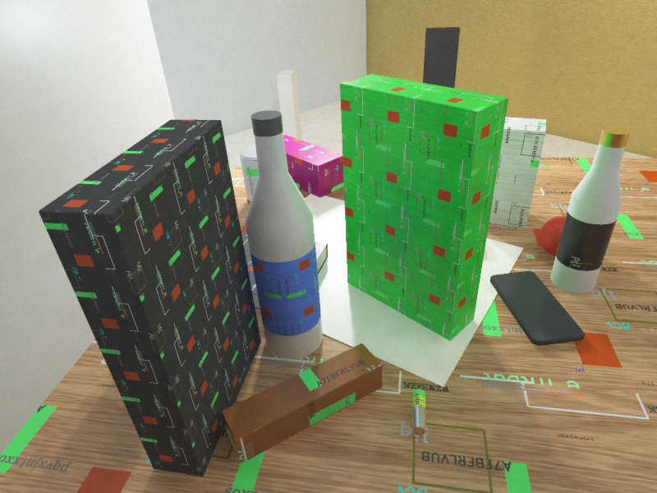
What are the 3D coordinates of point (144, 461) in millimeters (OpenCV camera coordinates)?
(-191, 223, 483)

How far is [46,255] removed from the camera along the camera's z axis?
0.798 meters

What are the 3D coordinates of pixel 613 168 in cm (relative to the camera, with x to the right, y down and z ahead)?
(35.5, -9.7, 57.9)

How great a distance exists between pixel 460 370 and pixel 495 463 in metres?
0.120

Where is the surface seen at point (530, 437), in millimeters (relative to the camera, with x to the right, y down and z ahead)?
(210, 199, 483)

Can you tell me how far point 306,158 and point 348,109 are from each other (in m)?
0.402

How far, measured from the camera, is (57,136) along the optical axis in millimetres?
810

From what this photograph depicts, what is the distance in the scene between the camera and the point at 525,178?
2.548 ft

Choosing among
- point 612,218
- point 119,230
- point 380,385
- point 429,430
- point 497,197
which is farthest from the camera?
point 497,197

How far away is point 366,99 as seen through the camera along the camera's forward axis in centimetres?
53.2

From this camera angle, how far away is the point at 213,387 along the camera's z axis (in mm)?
478

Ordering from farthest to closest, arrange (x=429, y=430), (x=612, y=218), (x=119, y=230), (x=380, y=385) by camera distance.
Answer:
(x=612, y=218), (x=380, y=385), (x=429, y=430), (x=119, y=230)

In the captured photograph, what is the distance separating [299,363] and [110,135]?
663mm

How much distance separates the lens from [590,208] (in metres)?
0.600

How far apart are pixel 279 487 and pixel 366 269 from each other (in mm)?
311

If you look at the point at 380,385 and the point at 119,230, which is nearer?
the point at 119,230

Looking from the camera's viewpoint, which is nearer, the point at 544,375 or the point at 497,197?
the point at 544,375

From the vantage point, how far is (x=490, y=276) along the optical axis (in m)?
0.711

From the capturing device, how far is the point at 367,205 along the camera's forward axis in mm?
607

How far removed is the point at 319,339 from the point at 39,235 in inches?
20.67

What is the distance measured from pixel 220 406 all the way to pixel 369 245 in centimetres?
28.2

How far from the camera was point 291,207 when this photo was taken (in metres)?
0.489

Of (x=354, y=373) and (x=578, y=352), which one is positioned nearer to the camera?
(x=354, y=373)
